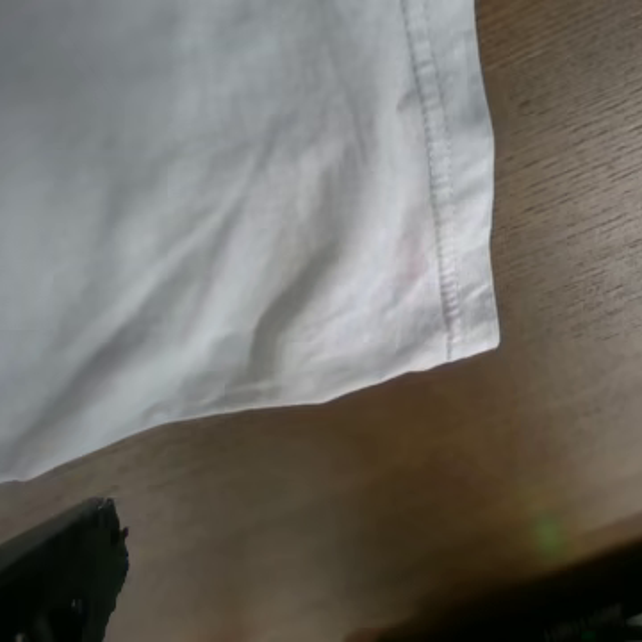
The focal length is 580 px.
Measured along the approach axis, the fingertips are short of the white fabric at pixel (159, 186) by 4 inches.
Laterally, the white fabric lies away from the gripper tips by 3 inches to the left.
